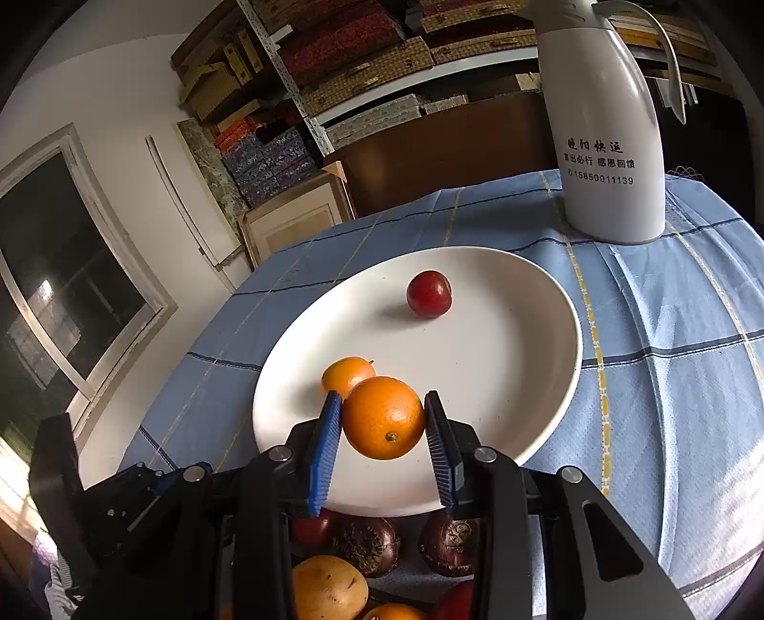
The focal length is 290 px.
Taking the red fruit at column 429, row 294 as reference, does the white plate at column 549, row 382 lie to the right or left of it in the picture?
right
quick one: does the white plate at column 549, row 382 move right or left to get to the smaller orange fruit at column 345, row 375?
left
Is the red fruit at column 429, row 294 narrow enough for a 6 centimetres grip? Write 1 for yes and 0 for no.
1
Moving the white plate at column 549, row 382 so it sits at the red fruit at column 429, row 294: farther from the camera, or closer to the camera?
farther
